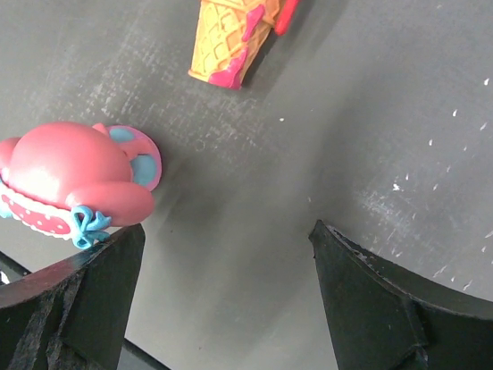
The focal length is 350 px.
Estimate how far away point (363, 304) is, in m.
0.094
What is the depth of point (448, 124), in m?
0.138
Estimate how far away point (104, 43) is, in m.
0.153
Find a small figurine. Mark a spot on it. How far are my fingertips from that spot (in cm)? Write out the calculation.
Where the fingertips would meet: pixel (228, 231), depth ≈ 14.9 cm
Small figurine: pixel (71, 180), depth ≈ 10.9 cm
Ahead = object depth - fingertip depth = 10.9 - 14.9 = -4.0 cm
Right of the fingertips ≈ -4.8 cm
Down from the fingertips ≈ -2.1 cm
Straight-line distance = sqrt(ahead^2 + right^2 + down^2) = sqrt((-4.0)^2 + (-4.8)^2 + (-2.1)^2) = 6.6 cm
